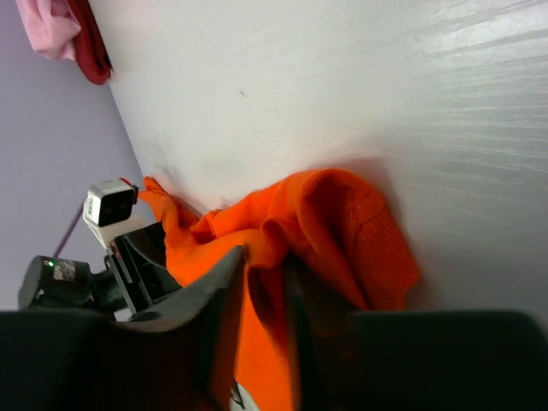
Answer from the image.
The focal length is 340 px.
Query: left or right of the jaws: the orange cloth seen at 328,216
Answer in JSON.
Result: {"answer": "right"}
